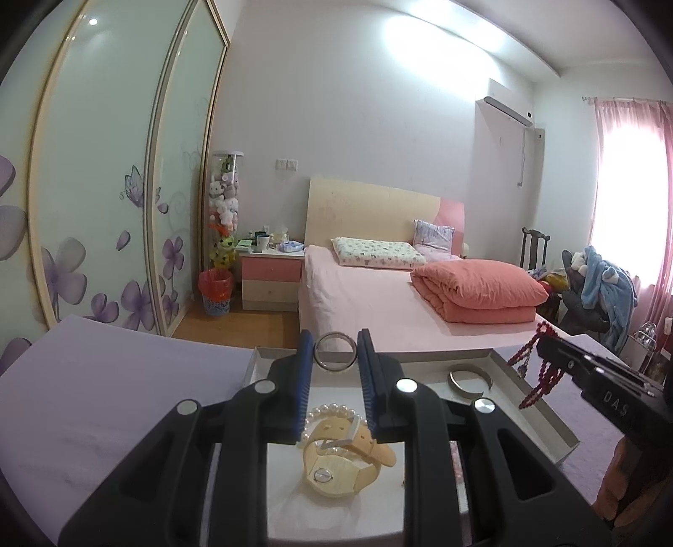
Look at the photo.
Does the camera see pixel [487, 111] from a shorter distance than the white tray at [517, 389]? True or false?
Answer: false
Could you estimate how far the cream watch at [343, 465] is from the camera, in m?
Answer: about 0.170 m
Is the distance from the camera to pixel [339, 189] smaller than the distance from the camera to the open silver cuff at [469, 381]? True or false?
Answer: false
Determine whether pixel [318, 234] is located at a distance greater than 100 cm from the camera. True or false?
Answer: true
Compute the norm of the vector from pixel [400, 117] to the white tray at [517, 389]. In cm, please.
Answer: about 227.7 cm
